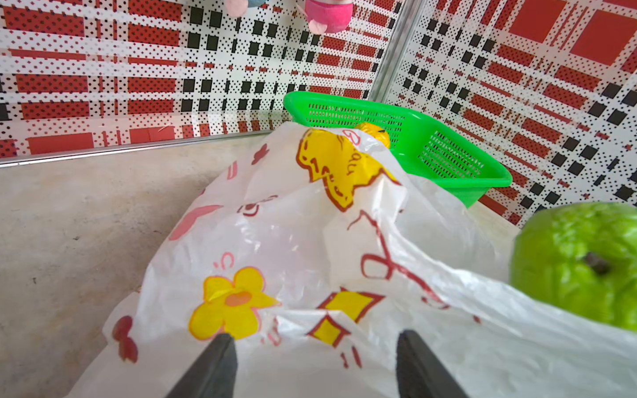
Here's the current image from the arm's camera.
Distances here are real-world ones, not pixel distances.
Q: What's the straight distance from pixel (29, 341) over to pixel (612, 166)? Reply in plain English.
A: A straight line from pixel (29, 341) to pixel (612, 166) would be 828 millimeters long.
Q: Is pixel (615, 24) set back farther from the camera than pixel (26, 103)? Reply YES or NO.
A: YES
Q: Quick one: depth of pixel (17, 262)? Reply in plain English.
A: Pixel (17, 262) sits 251 millimeters from the camera.
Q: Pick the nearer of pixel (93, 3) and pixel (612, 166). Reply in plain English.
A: In the comparison between pixel (93, 3) and pixel (612, 166), the closer to the camera is pixel (93, 3).
